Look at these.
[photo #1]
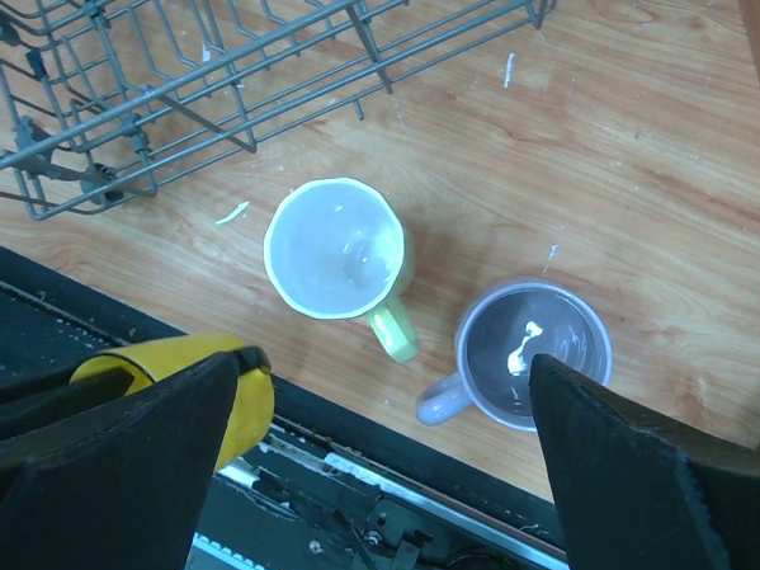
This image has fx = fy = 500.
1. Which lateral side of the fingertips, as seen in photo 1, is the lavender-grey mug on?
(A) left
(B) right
(B)
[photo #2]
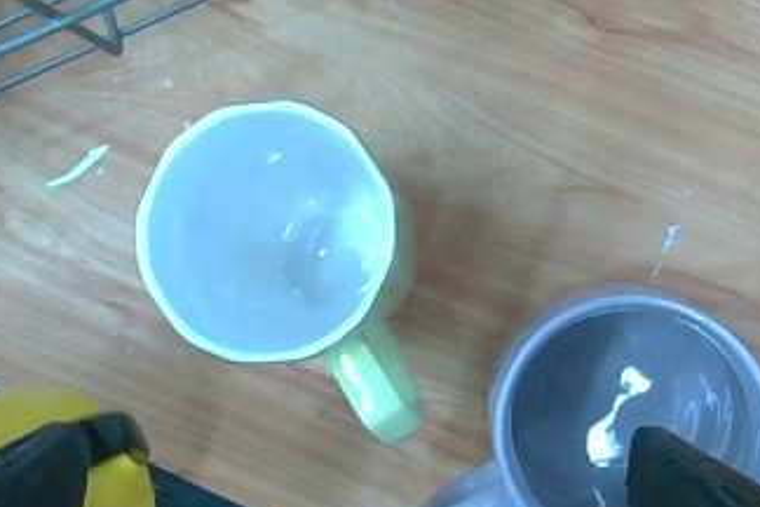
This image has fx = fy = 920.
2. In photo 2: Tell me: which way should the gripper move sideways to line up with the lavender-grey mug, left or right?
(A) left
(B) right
(B)
